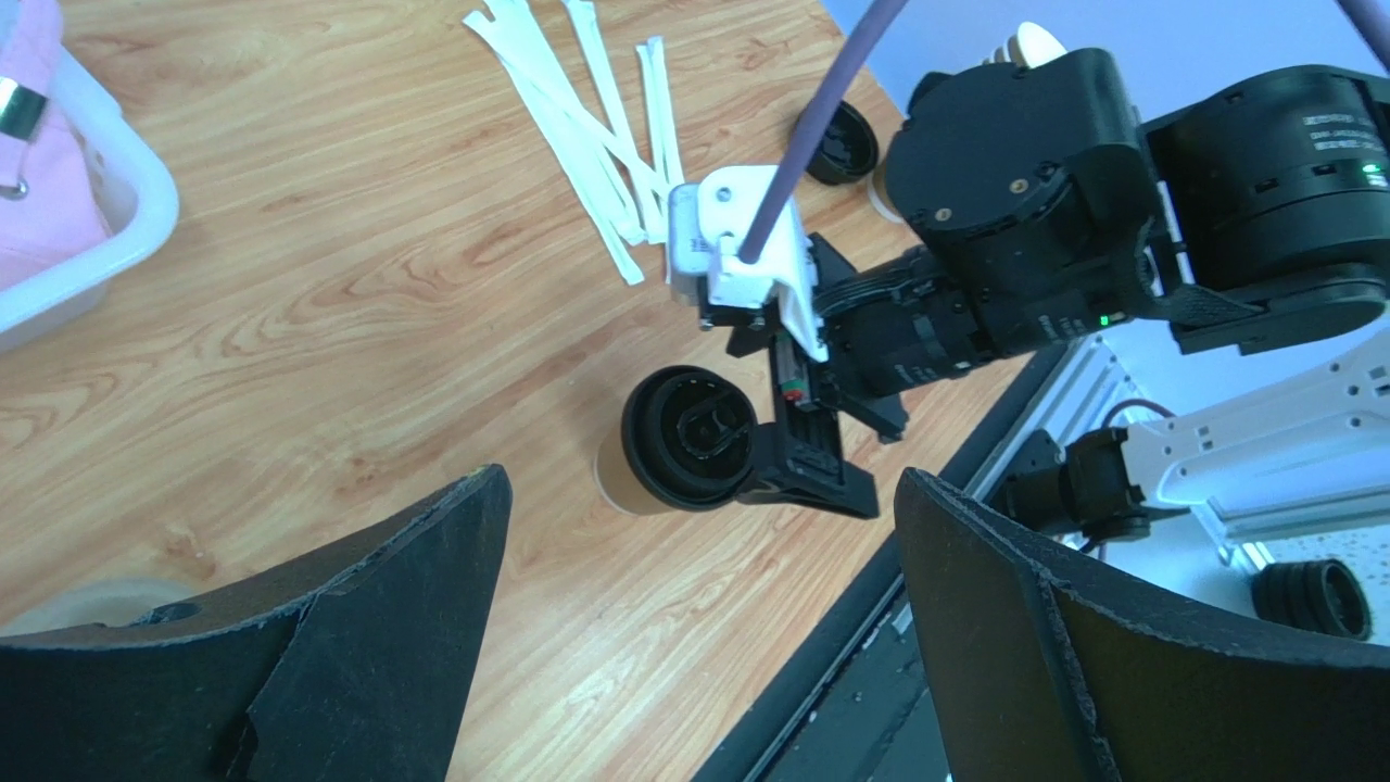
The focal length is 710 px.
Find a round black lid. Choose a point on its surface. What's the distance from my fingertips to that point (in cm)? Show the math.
Where the fingertips would meet: at (701, 488), depth ≈ 14.9 cm
Round black lid: at (687, 414), depth ≈ 40.4 cm
Ahead = object depth − fingertip depth = 40.4 − 14.9 = 25.5 cm
Right of the fingertips ≈ -0.9 cm
Down from the fingertips ≈ -0.9 cm
Distance = √(ahead² + right² + down²) = √(25.5² + (-0.9)² + (-0.9)²) = 25.5 cm
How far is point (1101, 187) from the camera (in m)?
0.21
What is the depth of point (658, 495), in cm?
39.9
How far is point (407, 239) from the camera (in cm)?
46.8
